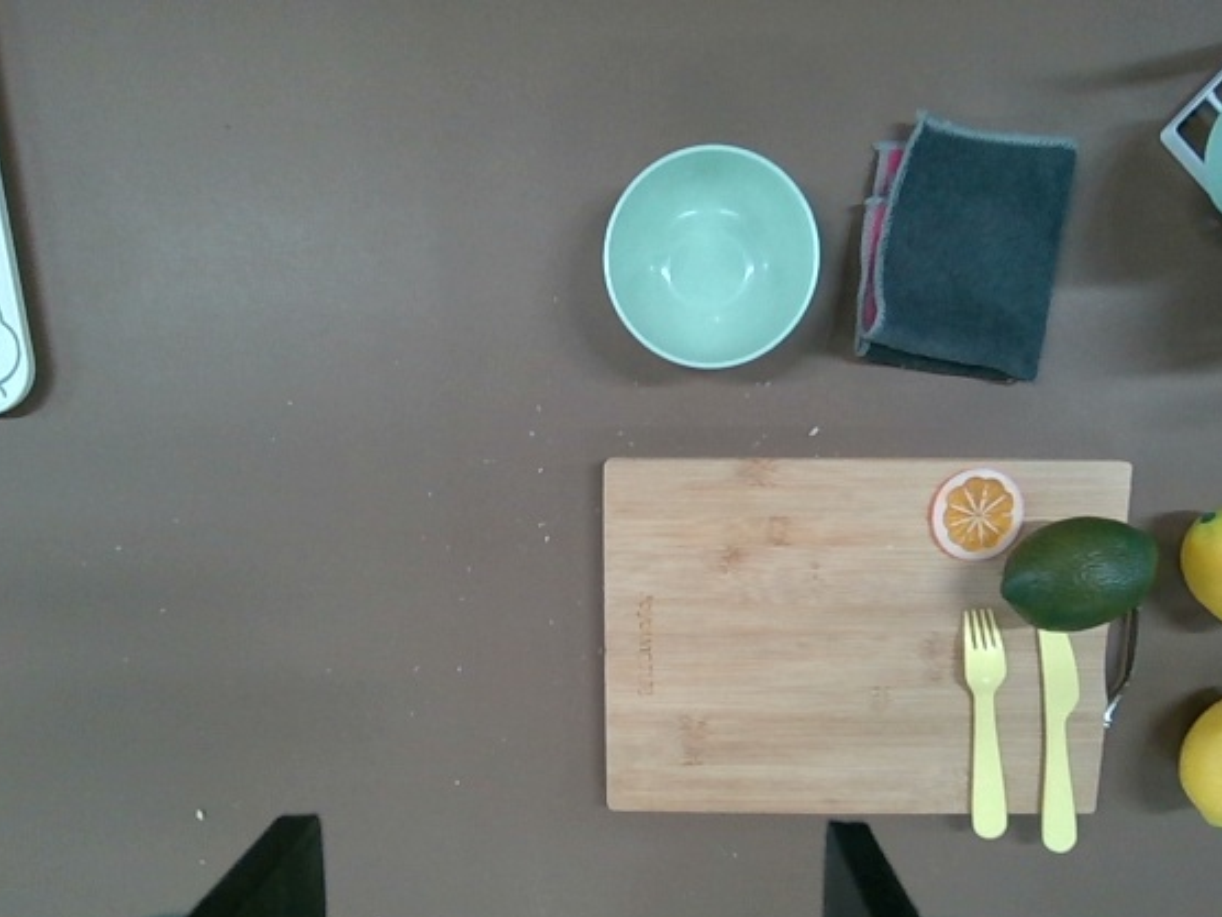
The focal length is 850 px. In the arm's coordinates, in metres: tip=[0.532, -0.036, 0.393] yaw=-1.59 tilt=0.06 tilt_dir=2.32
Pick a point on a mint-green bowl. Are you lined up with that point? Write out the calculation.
Mint-green bowl: pixel (713, 236)
Spot straight below the gripper: (639, 532)
Error right in the picture: about 0.047 m
Error up in the picture: about 0.179 m
Picture right, in the arm's axes = (cos(yaw), sin(yaw)) = (cos(-1.59), sin(-1.59)) = (-0.019, -1.000)
Picture up, in the arm's axes = (-sin(yaw), cos(yaw)) = (1.000, -0.019)
Move = error right * picture right + error up * picture up = 0.047 * (-0.019, -1.000) + 0.179 * (1.000, -0.019) = (0.178, -0.050) m
Goal = tip + move = (0.532, -0.036) + (0.178, -0.050) = (0.710, -0.086) m
Length of the move = sqrt(0.178^2 + (-0.050)^2) = 0.185 m
Lined up (within 0.02 m)? 0.185 >= 0.02, so no
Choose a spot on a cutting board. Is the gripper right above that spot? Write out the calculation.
Cutting board: pixel (787, 680)
Spot straight below the gripper: (639, 532)
Error right in the picture: about 0.095 m
Error up in the picture: about -0.099 m
Picture right, in the arm's axes = (cos(yaw), sin(yaw)) = (cos(-1.59), sin(-1.59)) = (-0.019, -1.000)
Picture up, in the arm's axes = (-sin(yaw), cos(yaw)) = (1.000, -0.019)
Move = error right * picture right + error up * picture up = 0.095 * (-0.019, -1.000) + (-0.099) * (1.000, -0.019) = (-0.101, -0.093) m
Goal = tip + move = (0.532, -0.036) + (-0.101, -0.093) = (0.431, -0.129) m
Length of the move = sqrt((-0.101)^2 + (-0.093)^2) = 0.137 m
Lined up (within 0.02 m)? 0.137 >= 0.02, so no
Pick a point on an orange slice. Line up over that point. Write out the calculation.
Orange slice: pixel (976, 511)
Spot straight below the gripper: (639, 532)
Error right in the picture: about 0.210 m
Error up in the picture: about 0.012 m
Picture right, in the arm's axes = (cos(yaw), sin(yaw)) = (cos(-1.59), sin(-1.59)) = (-0.019, -1.000)
Picture up, in the arm's axes = (-sin(yaw), cos(yaw)) = (1.000, -0.019)
Move = error right * picture right + error up * picture up = 0.210 * (-0.019, -1.000) + 0.012 * (1.000, -0.019) = (0.008, -0.210) m
Goal = tip + move = (0.532, -0.036) + (0.008, -0.210) = (0.540, -0.246) m
Length of the move = sqrt(0.008^2 + (-0.210)^2) = 0.210 m
Already lined up (within 0.02 m)? 0.210 >= 0.02, so no
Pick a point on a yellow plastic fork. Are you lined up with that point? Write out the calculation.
Yellow plastic fork: pixel (987, 665)
Spot straight below the gripper: (639, 532)
Error right in the picture: about 0.220 m
Error up in the picture: about -0.086 m
Picture right, in the arm's axes = (cos(yaw), sin(yaw)) = (cos(-1.59), sin(-1.59)) = (-0.019, -1.000)
Picture up, in the arm's axes = (-sin(yaw), cos(yaw)) = (1.000, -0.019)
Move = error right * picture right + error up * picture up = 0.220 * (-0.019, -1.000) + (-0.086) * (1.000, -0.019) = (-0.090, -0.218) m
Goal = tip + move = (0.532, -0.036) + (-0.090, -0.218) = (0.442, -0.254) m
Length of the move = sqrt((-0.090)^2 + (-0.218)^2) = 0.236 m
Lined up (within 0.02 m)? 0.236 >= 0.02, so no
